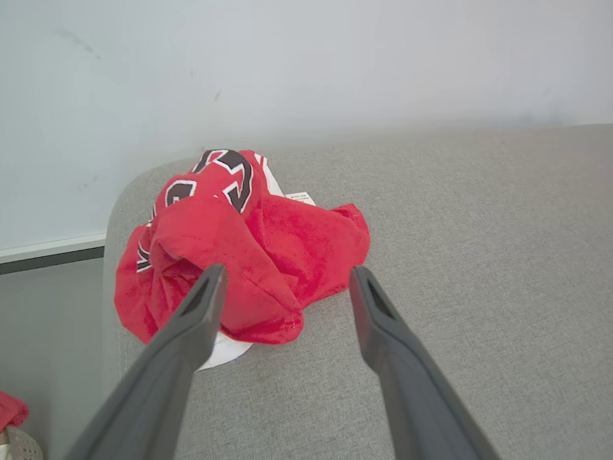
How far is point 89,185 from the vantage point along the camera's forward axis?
50.6cm

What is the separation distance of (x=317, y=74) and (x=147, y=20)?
0.229 metres

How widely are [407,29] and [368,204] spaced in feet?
0.945

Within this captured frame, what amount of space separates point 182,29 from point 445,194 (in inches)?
14.45

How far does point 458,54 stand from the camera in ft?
1.663

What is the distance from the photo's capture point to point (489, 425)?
22.3 cm

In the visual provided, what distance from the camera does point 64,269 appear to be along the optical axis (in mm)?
617

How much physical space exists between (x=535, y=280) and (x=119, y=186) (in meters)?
0.604

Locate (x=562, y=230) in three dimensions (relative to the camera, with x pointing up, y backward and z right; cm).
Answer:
(-0.1, -35.5, 28.6)

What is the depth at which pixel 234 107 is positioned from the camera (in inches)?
18.81

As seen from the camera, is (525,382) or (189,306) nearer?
(189,306)

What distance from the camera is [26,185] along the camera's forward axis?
0.471m

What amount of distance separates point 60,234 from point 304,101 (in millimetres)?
517

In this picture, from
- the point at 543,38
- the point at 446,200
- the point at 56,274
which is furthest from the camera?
the point at 56,274

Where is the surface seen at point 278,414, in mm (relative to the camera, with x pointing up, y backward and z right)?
(-135, -217, -22)

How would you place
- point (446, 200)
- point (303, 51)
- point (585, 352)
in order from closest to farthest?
1. point (585, 352)
2. point (446, 200)
3. point (303, 51)

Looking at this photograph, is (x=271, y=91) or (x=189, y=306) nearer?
(x=189, y=306)

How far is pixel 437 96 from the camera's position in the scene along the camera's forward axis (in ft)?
1.845

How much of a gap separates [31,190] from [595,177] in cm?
84.5

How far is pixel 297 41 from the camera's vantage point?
0.432 meters

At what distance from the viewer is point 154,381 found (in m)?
0.062

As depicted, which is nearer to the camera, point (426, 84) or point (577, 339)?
point (577, 339)

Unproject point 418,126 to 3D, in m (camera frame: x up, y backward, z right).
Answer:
(0.193, -0.605, 0.207)
